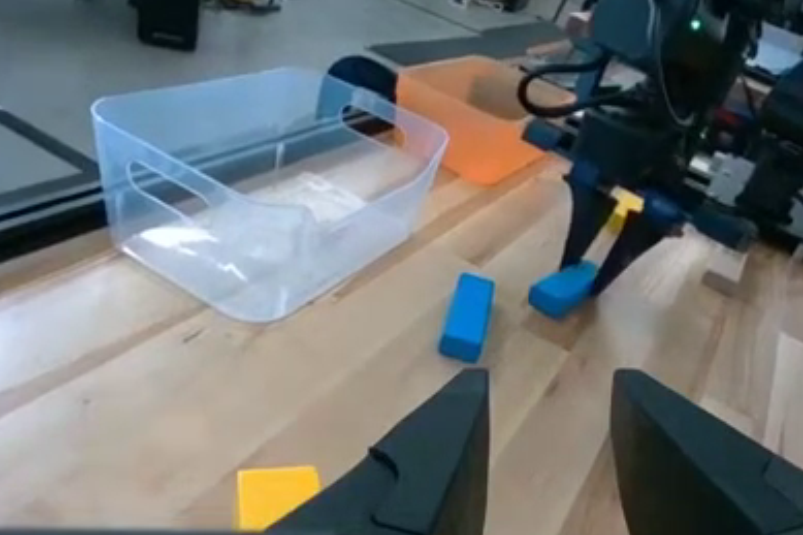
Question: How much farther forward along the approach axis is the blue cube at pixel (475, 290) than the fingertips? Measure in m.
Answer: 0.319 m

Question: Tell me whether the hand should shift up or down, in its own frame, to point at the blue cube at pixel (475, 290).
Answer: down

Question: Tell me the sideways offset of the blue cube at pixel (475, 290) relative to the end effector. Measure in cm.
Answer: 2.7 cm to the left

